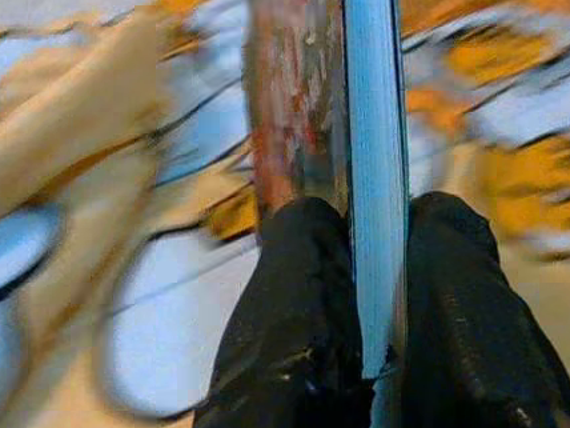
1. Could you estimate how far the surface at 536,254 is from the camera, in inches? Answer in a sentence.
Relative to the camera, the surface at 536,254 sits at a depth of 10 in.
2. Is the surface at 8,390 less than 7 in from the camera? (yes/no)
no
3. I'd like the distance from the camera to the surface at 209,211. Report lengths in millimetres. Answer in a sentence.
The distance between the lens and the surface at 209,211 is 329 mm.
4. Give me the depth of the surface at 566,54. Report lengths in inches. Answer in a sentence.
The surface at 566,54 has a depth from the camera of 16 in.
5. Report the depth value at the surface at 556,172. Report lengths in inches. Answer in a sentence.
The surface at 556,172 appears at a camera distance of 11 in.
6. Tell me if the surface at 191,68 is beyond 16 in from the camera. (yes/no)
yes
